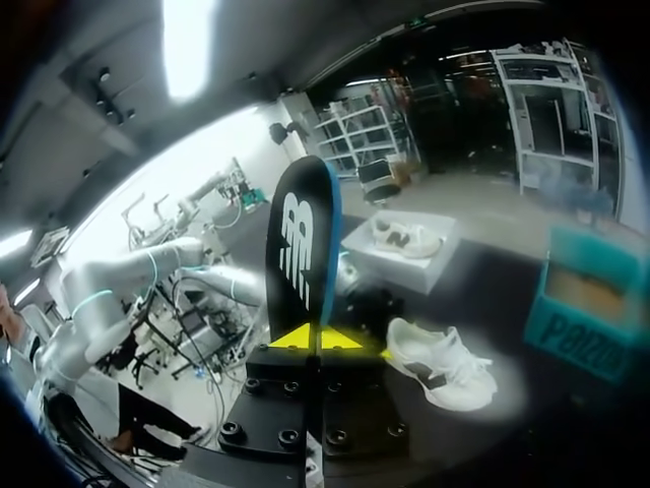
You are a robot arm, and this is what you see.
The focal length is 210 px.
- Not the pixel distance, the real one: how far is the surface at (x=378, y=115) from the surface at (x=230, y=74)? (Unit: centimeters)
- Just about 310 centimetres.
- The surface at (x=230, y=74) — depth? (Unit: centimeters)
- Roughly 303 centimetres.
- what is distance of the surface at (x=314, y=108) to the camera
(Unit: centimeters)
- Approximately 464 centimetres.
- Please tell me whether the surface at (x=163, y=314) or the surface at (x=430, y=203) is farther from the camera.
- I think the surface at (x=163, y=314).
- Determine the distance from the surface at (x=384, y=136) to the surface at (x=247, y=241). (Unit: centimeters)
- My estimate is 333 centimetres.
